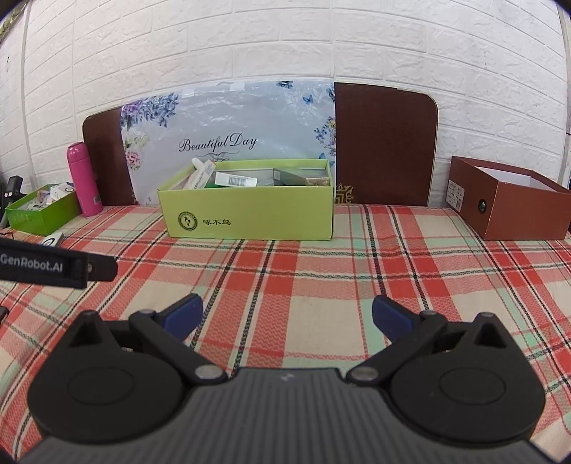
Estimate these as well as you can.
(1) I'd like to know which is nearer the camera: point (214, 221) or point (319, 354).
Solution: Point (319, 354)
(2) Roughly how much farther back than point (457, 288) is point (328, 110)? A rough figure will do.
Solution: 17 cm
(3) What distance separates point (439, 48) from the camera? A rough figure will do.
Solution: 38 cm
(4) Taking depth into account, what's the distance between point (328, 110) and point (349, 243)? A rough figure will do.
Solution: 26 cm
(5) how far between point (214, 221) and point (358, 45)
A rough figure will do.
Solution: 43 cm
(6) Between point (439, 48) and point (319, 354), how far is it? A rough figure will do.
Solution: 59 cm
